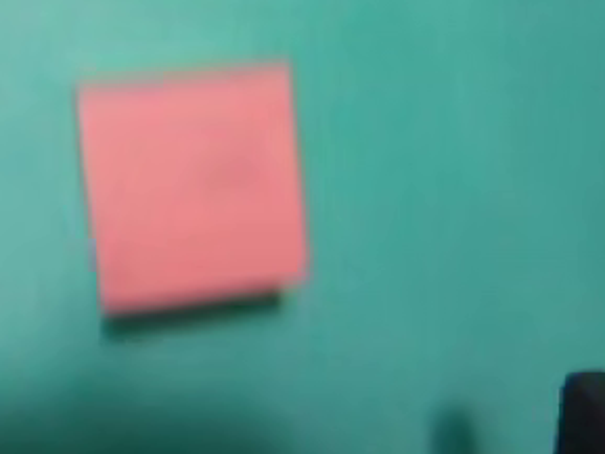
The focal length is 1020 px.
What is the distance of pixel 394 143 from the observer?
0.588 feet

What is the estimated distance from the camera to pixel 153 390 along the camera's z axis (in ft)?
0.582

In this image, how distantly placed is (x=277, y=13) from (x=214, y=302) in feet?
0.166

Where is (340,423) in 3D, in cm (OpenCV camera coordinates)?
(0.6, 3.4, 18.6)

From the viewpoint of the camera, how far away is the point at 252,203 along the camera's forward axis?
14.8 centimetres

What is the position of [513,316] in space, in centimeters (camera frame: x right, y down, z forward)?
(3.8, 1.6, 19.0)

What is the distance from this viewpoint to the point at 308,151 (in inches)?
6.93

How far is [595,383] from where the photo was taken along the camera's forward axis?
0.115 meters

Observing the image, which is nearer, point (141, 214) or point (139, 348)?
point (141, 214)

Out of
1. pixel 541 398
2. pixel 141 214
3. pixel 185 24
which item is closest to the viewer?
pixel 141 214

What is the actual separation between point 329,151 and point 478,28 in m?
0.034

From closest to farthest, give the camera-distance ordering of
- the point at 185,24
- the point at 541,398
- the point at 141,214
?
the point at 141,214, the point at 185,24, the point at 541,398

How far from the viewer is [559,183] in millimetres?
188

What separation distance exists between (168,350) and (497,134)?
6.9 cm

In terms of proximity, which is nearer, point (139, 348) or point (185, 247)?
point (185, 247)

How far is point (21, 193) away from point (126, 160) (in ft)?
0.105

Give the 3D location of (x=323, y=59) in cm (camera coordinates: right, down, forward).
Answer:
(0.4, -2.9, 17.4)

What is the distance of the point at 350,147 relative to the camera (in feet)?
0.582

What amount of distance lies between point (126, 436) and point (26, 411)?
18 mm

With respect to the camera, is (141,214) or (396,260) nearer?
(141,214)

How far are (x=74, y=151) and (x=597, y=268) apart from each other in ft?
0.316

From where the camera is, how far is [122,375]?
6.91 inches

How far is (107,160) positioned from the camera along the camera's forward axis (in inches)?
5.58
